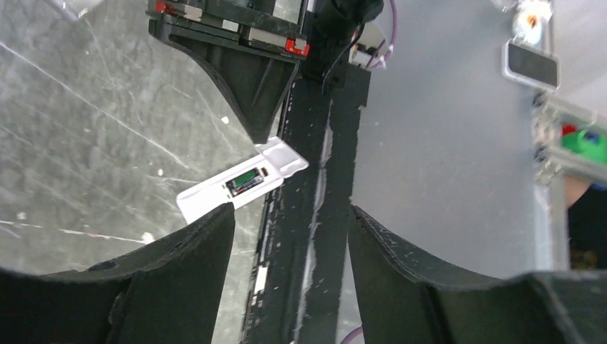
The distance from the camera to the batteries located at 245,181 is three hundred ninety millimetres.
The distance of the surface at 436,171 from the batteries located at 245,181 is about three hundred twenty-two millimetres.
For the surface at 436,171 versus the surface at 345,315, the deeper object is the surface at 436,171.
